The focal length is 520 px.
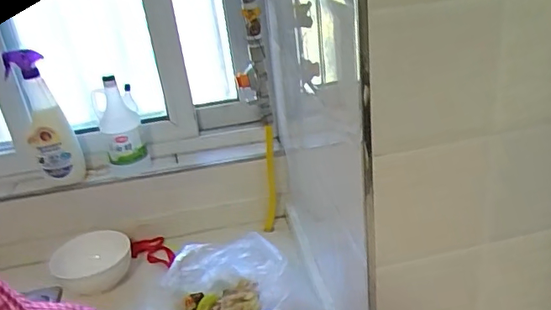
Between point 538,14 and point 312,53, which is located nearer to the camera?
point 538,14

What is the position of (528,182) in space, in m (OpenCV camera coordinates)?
(0.313, 0.034, 0.631)

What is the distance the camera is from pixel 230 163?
1.257 meters

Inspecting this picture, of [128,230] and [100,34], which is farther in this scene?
[128,230]

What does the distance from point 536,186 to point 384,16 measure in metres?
0.310

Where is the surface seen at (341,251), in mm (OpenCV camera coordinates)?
(152, 222, 1188)

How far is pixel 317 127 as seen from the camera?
1.213 m

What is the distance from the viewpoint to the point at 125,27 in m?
1.079

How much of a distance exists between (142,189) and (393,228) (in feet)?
2.374

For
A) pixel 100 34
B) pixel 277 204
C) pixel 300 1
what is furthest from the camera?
pixel 277 204

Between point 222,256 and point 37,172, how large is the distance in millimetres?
576

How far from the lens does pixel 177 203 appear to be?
48.89 inches

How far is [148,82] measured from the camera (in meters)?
1.166

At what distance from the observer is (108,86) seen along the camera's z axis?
1.163 metres

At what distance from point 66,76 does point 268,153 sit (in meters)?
0.484

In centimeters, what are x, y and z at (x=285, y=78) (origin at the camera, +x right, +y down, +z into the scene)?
(2.3, -16.4, 111.8)

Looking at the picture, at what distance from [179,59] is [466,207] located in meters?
0.744

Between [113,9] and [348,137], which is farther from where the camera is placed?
[348,137]

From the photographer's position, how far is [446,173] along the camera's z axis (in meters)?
0.603

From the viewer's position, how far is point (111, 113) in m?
1.203

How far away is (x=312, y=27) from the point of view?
1068mm

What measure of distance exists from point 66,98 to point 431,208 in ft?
2.904

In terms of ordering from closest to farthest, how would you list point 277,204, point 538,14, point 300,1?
point 538,14
point 300,1
point 277,204
